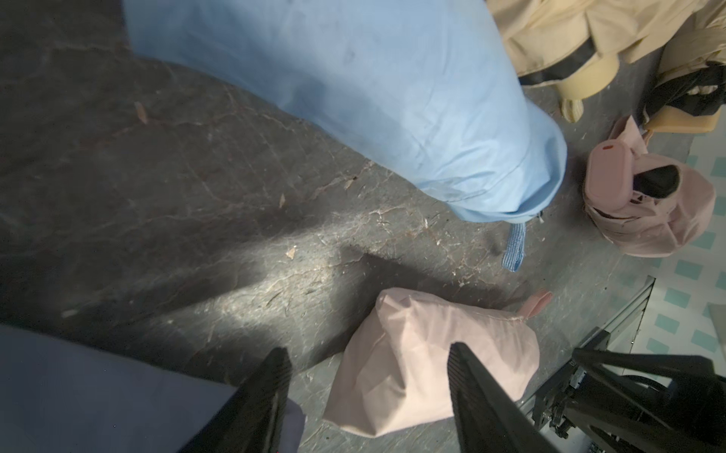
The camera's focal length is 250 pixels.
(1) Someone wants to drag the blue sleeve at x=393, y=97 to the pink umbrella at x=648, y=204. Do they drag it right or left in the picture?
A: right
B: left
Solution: A
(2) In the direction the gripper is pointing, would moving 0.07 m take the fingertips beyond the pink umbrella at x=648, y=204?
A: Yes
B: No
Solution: B
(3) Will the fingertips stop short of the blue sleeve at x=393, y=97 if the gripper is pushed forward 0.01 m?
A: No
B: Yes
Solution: B
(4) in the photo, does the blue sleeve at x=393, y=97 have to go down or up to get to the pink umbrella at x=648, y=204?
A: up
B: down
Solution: B
